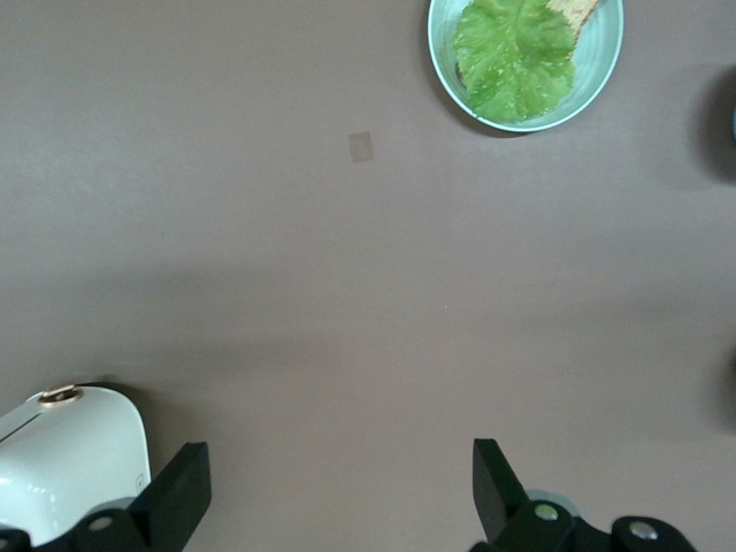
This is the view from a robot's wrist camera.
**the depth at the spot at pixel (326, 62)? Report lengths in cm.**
Around 46.2 cm.

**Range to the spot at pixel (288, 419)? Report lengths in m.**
Around 0.535 m.

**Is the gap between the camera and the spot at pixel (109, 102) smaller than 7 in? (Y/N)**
N.

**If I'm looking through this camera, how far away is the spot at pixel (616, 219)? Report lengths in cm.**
Around 50.7 cm.

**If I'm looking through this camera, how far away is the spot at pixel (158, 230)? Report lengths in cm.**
Around 48.7 cm.

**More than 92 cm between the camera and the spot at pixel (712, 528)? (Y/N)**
N.

